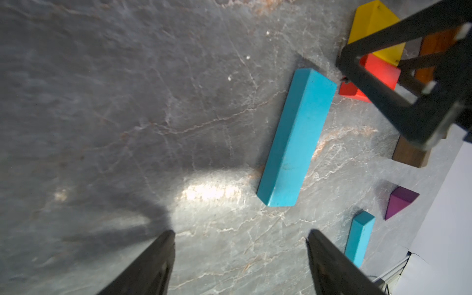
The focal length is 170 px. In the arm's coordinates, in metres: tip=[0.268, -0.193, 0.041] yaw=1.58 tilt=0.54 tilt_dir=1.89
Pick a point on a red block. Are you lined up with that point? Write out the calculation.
Red block: pixel (381, 69)
Going straight down, the gripper lands at: (220, 211)
Error right in the picture ≈ 0.131 m
Error up in the picture ≈ 0.091 m
Picture right, in the arm's axes = (cos(yaw), sin(yaw)) = (cos(1.58), sin(1.58)) = (-0.009, 1.000)
Picture up, in the arm's axes = (-sin(yaw), cos(yaw)) = (-1.000, -0.009)
Move = error right · picture right + error up · picture up = 0.131 · (-0.009, 1.000) + 0.091 · (-1.000, -0.009) = (-0.092, 0.130) m
New position = tip + move = (0.268, -0.193) + (-0.092, 0.130) = (0.176, -0.063) m
Length of the move = √((-0.092)² + 0.130²) = 0.159 m
Lined up (within 0.02 m)? 0.159 ≥ 0.02, so no
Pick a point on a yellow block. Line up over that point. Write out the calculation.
Yellow block: pixel (374, 16)
Going straight down, the gripper lands at: (220, 211)
Error right in the picture ≈ 0.111 m
Error up in the picture ≈ 0.121 m
Picture right, in the arm's axes = (cos(yaw), sin(yaw)) = (cos(1.58), sin(1.58)) = (-0.009, 1.000)
Picture up, in the arm's axes = (-sin(yaw), cos(yaw)) = (-1.000, -0.009)
Move = error right · picture right + error up · picture up = 0.111 · (-0.009, 1.000) + 0.121 · (-1.000, -0.009) = (-0.122, 0.110) m
New position = tip + move = (0.268, -0.193) + (-0.122, 0.110) = (0.146, -0.083) m
Length of the move = √((-0.122)² + 0.110²) = 0.164 m
Lined up before moving (within 0.02 m)? 0.164 ≥ 0.02, so no
